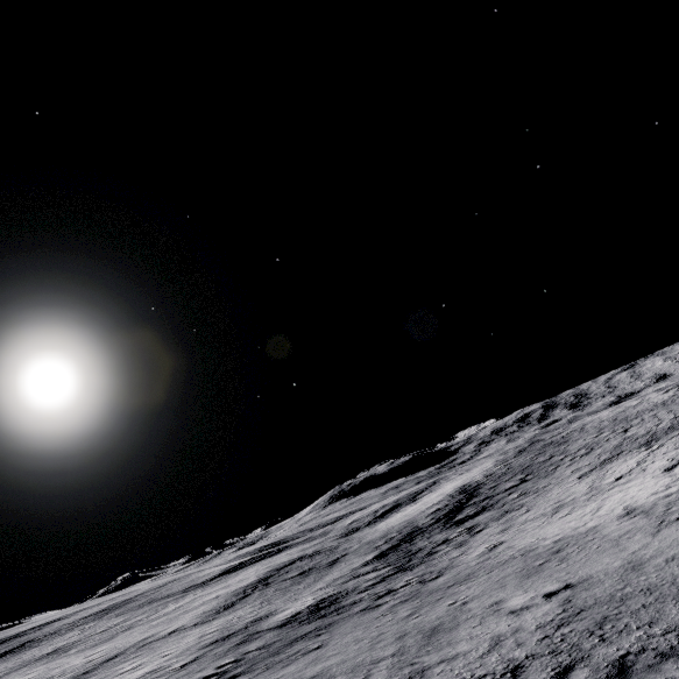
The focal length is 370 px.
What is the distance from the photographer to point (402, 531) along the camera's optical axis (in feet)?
102

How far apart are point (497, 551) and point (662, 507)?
6.91m

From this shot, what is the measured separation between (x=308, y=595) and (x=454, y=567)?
9.83 meters

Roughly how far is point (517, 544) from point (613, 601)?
28.3ft

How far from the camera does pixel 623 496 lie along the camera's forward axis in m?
18.2

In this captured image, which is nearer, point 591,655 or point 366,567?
point 591,655

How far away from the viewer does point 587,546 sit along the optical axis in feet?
45.3

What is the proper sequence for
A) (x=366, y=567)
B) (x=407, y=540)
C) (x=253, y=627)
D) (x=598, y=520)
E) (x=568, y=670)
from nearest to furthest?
(x=568, y=670) → (x=598, y=520) → (x=253, y=627) → (x=366, y=567) → (x=407, y=540)

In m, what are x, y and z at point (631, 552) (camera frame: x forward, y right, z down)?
(11.92, 9.35, 6.85)

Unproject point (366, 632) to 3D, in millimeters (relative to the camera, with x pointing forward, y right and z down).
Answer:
(13278, 955, 10476)

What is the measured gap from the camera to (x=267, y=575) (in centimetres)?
3384

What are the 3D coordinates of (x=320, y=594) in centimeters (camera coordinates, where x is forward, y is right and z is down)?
(2155, -107, 1478)

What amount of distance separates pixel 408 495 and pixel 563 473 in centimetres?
3121

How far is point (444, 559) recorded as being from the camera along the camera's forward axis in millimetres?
19843

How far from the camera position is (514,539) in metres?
18.5

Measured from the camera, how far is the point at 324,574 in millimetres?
26958

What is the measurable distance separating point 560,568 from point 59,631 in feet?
216

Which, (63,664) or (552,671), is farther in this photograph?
(63,664)

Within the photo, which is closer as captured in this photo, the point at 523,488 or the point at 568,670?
the point at 568,670

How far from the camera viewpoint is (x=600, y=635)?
8.36 m

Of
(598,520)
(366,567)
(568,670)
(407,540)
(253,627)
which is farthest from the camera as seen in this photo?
(407,540)

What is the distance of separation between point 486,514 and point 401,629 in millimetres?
16094

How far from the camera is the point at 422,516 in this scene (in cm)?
3374
